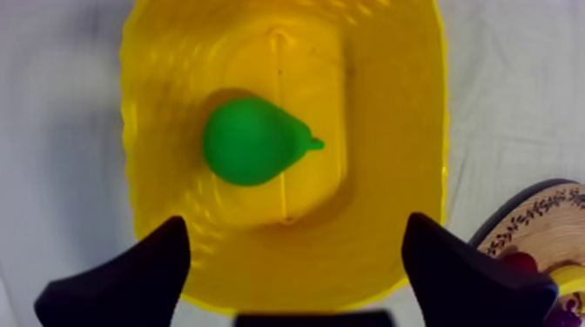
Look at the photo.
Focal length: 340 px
The picture puts the spot at pixel column 490, row 100 at a depth of 31.1 cm.
From where the picture was taken, the spot at pixel column 386, row 117 is about 25.2 cm away.
Between the spot at pixel column 162, row 51 and the spot at pixel column 562, row 256, the one lying at greater depth is the spot at pixel column 562, row 256.
For the spot at pixel column 538, row 205 versus the spot at pixel column 312, row 263, the deeper object is the spot at pixel column 538, row 205.
The vector from the spot at pixel column 490, row 100 to the spot at pixel column 538, row 205 has a length of 13.7 cm.
Seen from the camera, the spot at pixel column 178, row 202 lies at a depth of 23.0 cm.
